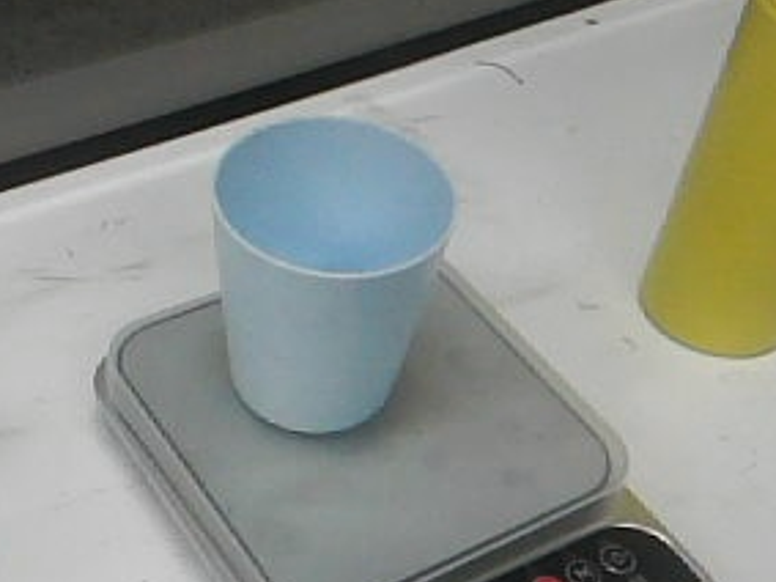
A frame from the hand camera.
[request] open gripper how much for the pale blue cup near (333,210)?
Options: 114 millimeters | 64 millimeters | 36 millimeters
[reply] 64 millimeters
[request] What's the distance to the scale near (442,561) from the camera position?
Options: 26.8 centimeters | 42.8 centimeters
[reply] 42.8 centimeters
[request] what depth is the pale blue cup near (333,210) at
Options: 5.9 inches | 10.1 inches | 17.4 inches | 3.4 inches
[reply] 17.4 inches
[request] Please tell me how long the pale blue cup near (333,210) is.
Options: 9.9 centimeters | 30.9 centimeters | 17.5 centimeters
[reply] 9.9 centimeters
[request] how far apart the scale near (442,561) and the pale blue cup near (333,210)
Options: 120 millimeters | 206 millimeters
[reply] 120 millimeters
